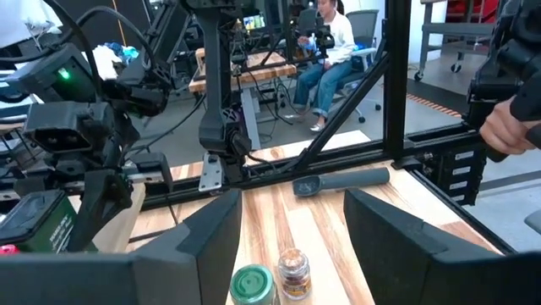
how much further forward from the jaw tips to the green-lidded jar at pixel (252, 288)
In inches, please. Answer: 4.4 in.
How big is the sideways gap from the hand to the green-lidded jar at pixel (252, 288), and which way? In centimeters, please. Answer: Left 3.0 cm.
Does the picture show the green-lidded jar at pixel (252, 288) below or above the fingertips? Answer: Below.
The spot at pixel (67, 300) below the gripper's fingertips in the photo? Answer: Yes.
